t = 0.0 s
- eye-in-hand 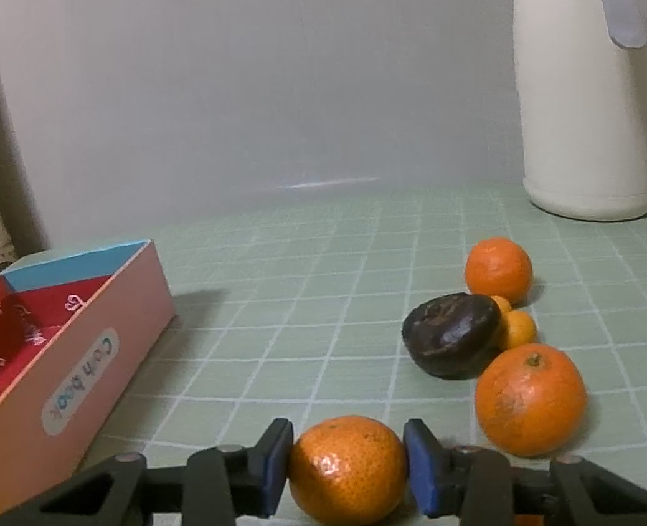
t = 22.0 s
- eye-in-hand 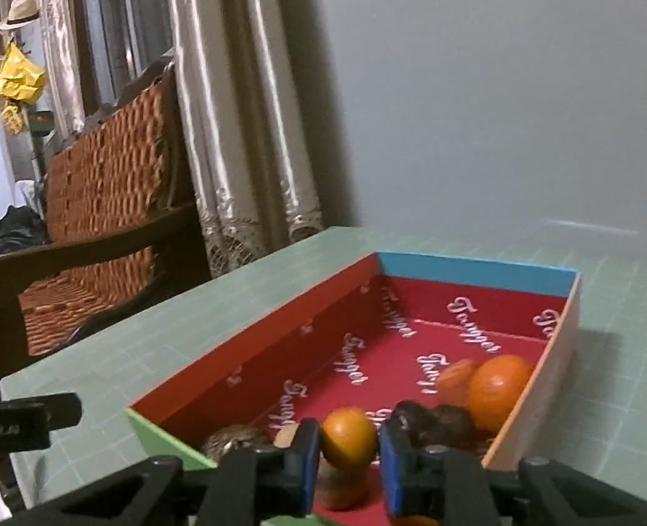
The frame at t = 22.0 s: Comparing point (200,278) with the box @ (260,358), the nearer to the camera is the box @ (260,358).
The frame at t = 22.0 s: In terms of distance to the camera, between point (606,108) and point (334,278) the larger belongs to point (606,108).
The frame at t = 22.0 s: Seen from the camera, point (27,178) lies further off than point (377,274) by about 75.7 inches.
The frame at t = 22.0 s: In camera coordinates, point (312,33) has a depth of 28.8 inches.
